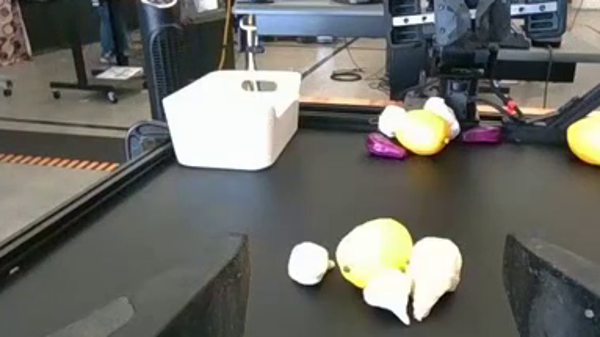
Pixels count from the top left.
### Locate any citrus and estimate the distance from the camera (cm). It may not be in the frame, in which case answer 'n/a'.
(420,134), 64 centimetres

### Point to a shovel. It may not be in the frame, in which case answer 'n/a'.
n/a

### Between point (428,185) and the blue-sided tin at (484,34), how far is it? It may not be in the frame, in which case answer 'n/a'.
n/a

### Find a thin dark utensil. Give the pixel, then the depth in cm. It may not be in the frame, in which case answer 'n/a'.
n/a

